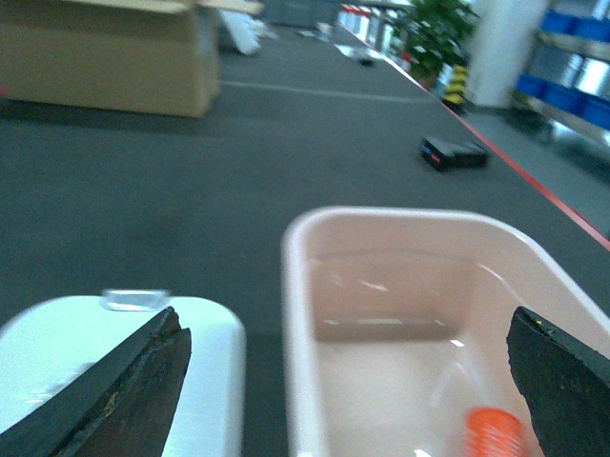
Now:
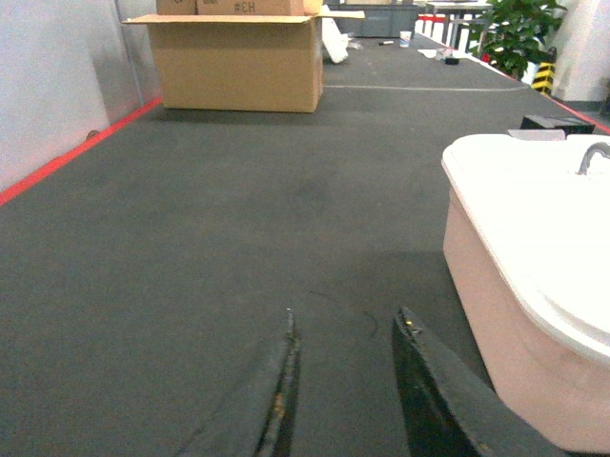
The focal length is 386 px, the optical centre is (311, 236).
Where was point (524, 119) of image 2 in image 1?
[424, 141]
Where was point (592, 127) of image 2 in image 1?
[486, 156]
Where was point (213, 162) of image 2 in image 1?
[45, 185]
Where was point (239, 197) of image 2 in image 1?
[63, 243]
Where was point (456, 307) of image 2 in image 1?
hidden
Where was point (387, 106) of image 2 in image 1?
[287, 113]
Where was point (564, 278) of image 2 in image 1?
out of view
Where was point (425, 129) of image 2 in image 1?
[322, 147]
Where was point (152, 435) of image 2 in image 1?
out of view
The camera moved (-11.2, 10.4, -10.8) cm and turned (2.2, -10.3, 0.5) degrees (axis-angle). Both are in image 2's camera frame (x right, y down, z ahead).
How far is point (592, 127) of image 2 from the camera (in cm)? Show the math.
In image 1: (486, 156)
Lens distortion: small
Without the rotation = (486, 156) rotated by (-2.2, 10.3, -0.5) degrees = (576, 162)
Parallax in y = 162 - 127 = 35 px
Pixels from centre = 162 - 236 = -74 px
Depth = (focal length * move down - pixels from centre * move ahead) / parallax = (386 * 10.4 - (-74) * (-10.8)) / 35 = (4014.4 - 799.2) / 35 = 3215.2 / 35 = 91.9 cm
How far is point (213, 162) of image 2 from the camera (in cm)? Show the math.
In image 1: (45, 185)
Lens distortion: small
Without the rotation = (45, 185) rotated by (-2.2, 10.3, -0.5) degrees = (137, 206)
Parallax in x = 137 - 213 = -76 px
Pixels from centre = 137 - 311 = -174 px
Depth = (focal length * move right - pixels from centre * move ahead) / parallax = (386 * (-11.2) - (-174) * (-10.8)) / (-76) = (-4323.2 - 1879.2) / (-76) = -6202.4 / (-76) = 81.6 cm
